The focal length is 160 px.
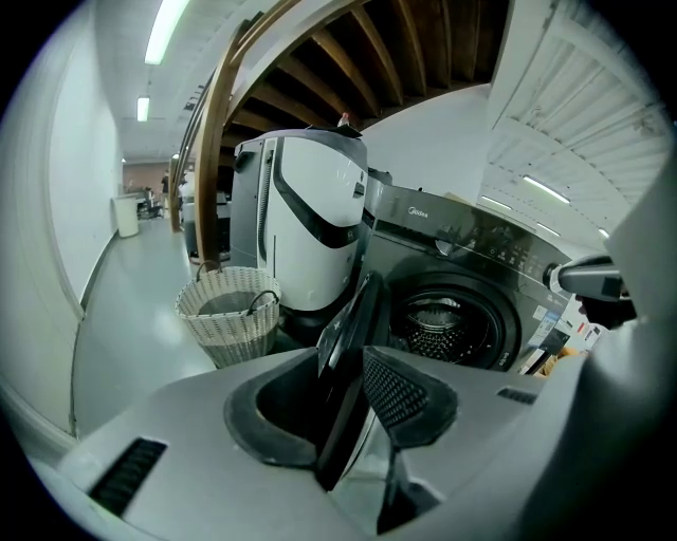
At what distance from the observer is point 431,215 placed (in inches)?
12.76

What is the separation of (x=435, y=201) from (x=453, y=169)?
5.194 feet

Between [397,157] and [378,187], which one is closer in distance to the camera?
[378,187]

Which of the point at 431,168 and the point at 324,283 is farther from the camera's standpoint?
the point at 431,168

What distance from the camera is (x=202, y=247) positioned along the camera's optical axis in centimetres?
106.6

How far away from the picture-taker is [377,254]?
1.404ft

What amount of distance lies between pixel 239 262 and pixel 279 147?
628 mm

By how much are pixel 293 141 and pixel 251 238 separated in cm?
47.7

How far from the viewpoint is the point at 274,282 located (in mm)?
691

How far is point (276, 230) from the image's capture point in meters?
0.650

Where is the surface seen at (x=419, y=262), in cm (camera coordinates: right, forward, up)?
(19.5, 36.6, 1.8)

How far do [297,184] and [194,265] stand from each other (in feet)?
4.908

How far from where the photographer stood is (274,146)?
54.1 centimetres

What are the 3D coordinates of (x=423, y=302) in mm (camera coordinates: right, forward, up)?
(227, 397, -88)

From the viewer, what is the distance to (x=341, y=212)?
66.1cm

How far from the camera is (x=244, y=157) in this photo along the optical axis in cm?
60.1

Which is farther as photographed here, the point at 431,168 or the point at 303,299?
the point at 431,168

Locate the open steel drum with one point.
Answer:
(445, 323)
